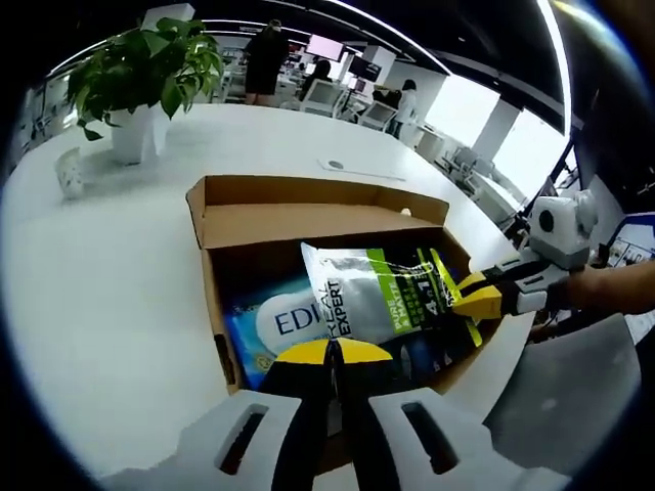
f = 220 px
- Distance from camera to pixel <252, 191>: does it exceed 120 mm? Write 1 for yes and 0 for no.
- 1
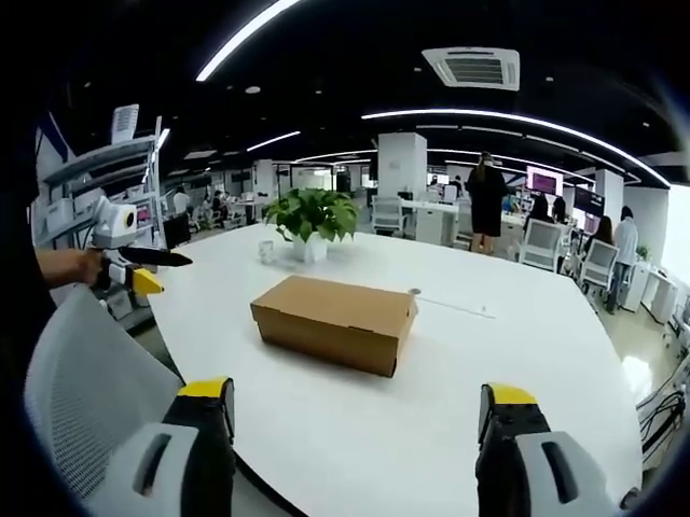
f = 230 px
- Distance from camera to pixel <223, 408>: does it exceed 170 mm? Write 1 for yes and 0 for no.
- 0
